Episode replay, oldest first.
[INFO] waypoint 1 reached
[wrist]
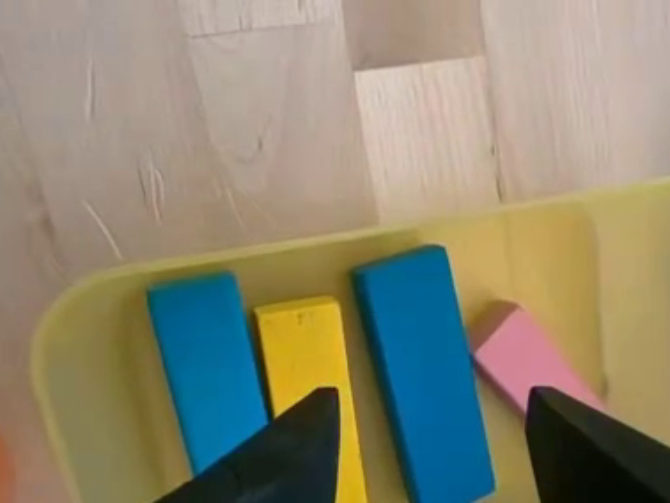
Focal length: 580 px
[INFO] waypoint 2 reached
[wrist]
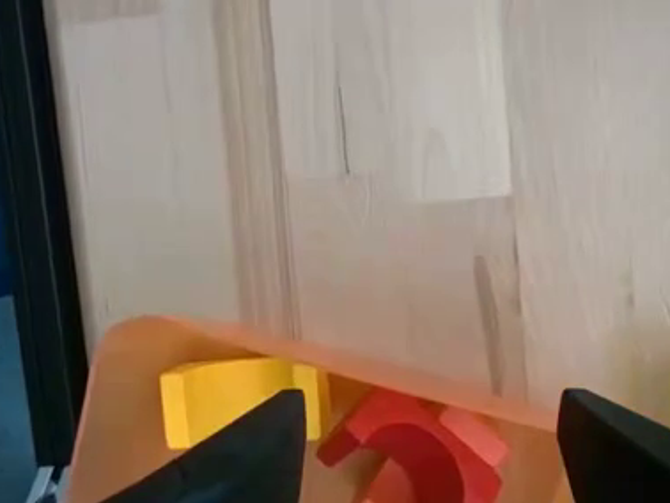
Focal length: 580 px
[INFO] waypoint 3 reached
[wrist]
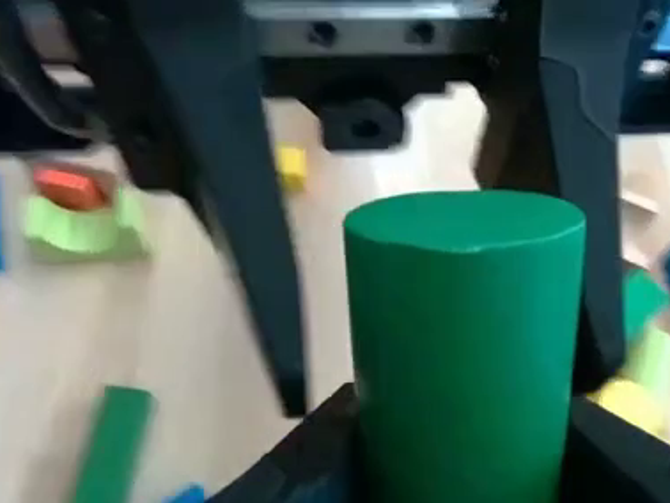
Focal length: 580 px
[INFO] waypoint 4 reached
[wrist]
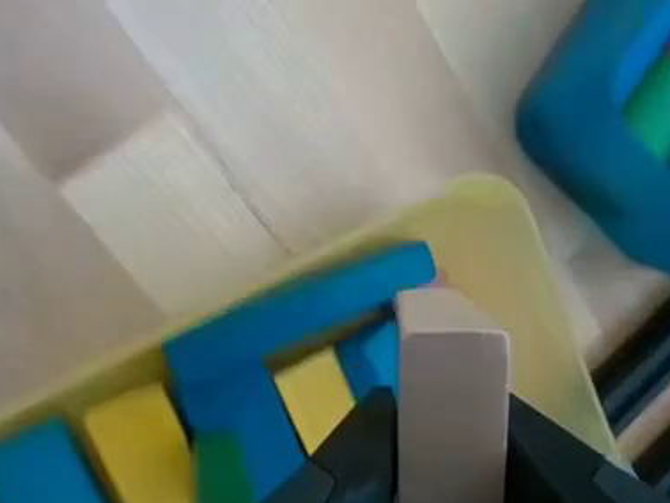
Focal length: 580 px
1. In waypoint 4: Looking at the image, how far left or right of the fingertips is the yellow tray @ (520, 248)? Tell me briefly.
Roughly 3.0 centimetres to the right.
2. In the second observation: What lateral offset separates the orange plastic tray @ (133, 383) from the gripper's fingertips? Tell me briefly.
10.0 centimetres to the left.
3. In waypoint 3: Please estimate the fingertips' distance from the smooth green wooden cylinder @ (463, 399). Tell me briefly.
Approximately 3.7 centimetres.
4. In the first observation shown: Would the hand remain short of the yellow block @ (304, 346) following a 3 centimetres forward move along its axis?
yes
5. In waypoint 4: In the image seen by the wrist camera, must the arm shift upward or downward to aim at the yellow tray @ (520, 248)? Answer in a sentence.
Move up in the image.
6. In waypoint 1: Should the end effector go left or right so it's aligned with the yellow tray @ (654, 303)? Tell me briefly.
Should be right.
